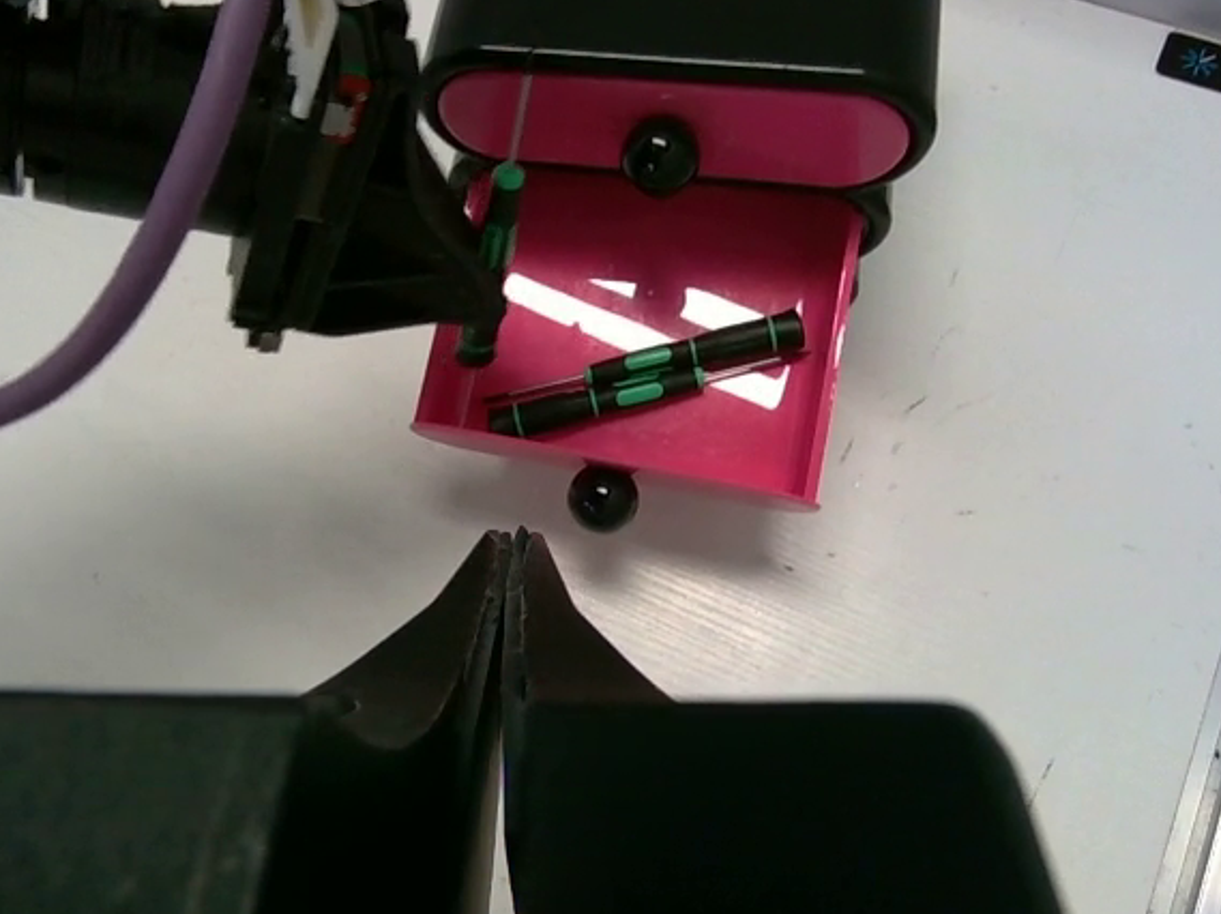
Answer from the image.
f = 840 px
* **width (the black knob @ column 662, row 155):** 0.03 m
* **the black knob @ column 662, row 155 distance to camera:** 0.31 m
